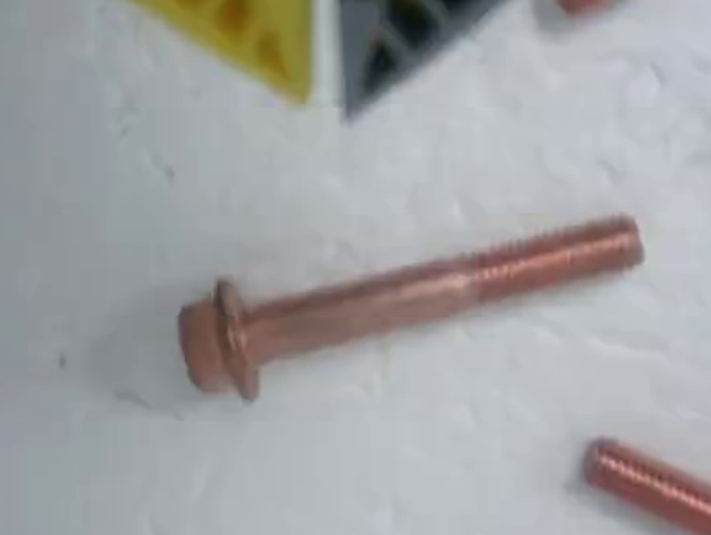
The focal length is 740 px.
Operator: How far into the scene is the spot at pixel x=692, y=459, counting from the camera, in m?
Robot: about 0.173 metres
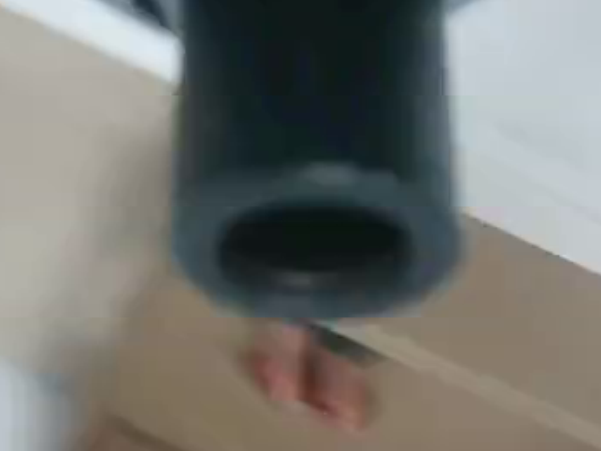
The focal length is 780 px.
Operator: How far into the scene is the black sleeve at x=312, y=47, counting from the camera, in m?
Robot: about 0.106 metres
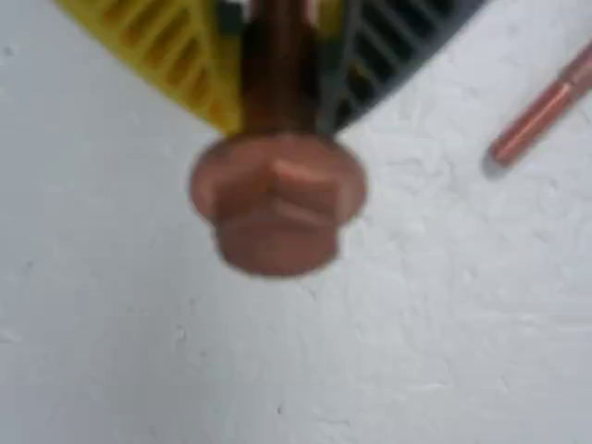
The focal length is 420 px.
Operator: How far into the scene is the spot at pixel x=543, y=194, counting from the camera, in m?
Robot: about 0.254 metres
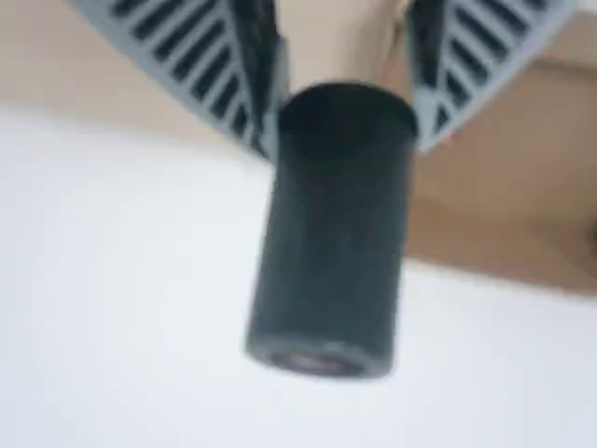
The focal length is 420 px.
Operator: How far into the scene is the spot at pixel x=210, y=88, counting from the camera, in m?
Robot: about 0.105 metres
